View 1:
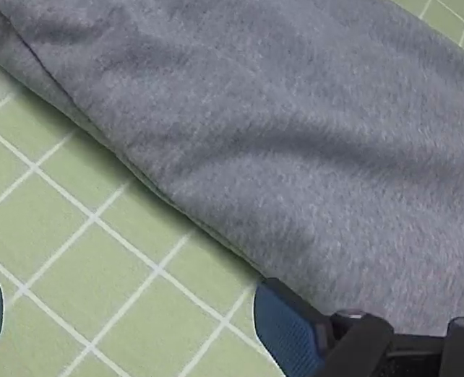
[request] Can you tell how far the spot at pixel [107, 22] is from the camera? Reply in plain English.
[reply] Approximately 246 mm.
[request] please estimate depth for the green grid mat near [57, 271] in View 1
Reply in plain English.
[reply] Close to 225 mm.
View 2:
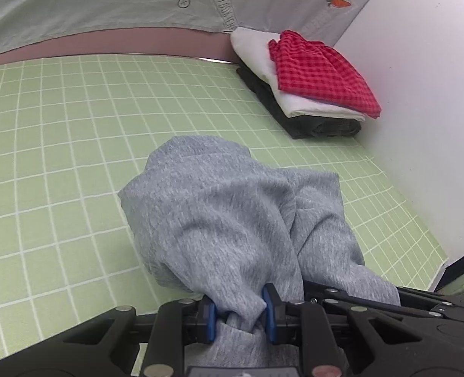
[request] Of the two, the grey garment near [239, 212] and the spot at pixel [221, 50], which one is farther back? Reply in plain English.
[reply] Farther: the spot at pixel [221, 50]
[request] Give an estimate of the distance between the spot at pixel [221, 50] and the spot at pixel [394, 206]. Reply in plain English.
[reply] I'd say 541 mm.
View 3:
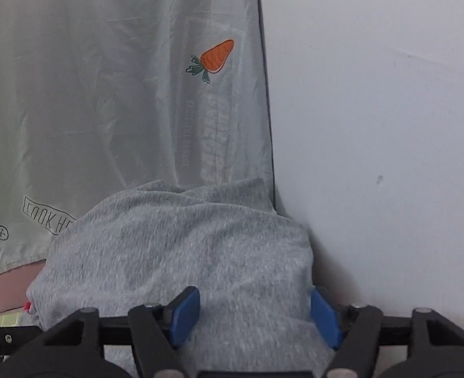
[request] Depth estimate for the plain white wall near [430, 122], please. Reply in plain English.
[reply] Around 92 mm.
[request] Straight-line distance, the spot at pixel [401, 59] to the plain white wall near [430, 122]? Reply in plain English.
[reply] Around 29 mm, point to point.
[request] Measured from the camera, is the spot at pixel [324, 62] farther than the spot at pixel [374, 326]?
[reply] Yes
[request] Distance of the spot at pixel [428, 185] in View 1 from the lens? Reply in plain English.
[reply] 287 mm from the camera.
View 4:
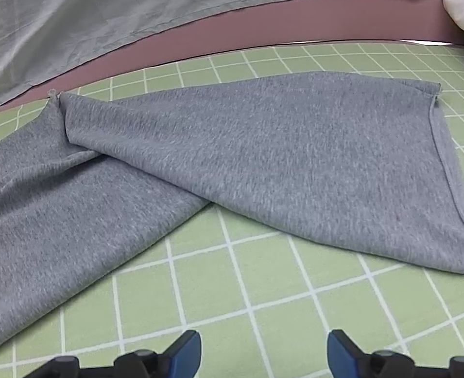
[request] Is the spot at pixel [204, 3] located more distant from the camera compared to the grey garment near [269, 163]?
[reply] Yes
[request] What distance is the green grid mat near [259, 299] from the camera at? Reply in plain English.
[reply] Its depth is about 198 mm.
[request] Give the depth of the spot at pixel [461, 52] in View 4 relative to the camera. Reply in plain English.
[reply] 437 mm.
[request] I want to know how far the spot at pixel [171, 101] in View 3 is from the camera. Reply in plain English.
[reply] Estimated at 313 mm.
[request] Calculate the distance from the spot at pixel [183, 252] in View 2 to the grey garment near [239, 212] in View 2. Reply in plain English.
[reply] Straight line: 33 mm.
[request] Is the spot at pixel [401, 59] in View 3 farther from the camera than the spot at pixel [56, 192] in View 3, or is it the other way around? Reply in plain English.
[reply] That's the spot at pixel [56, 192] in View 3.
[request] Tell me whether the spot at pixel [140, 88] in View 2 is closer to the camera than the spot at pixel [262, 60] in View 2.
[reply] Yes
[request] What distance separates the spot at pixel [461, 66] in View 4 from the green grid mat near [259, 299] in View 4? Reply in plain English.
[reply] Approximately 432 mm.
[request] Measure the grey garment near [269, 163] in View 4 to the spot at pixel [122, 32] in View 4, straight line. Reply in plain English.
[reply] That's roughly 251 mm.
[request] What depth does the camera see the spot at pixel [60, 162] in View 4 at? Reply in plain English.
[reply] It's 266 mm away.
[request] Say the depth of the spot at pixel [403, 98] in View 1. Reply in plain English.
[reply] It's 314 mm away.
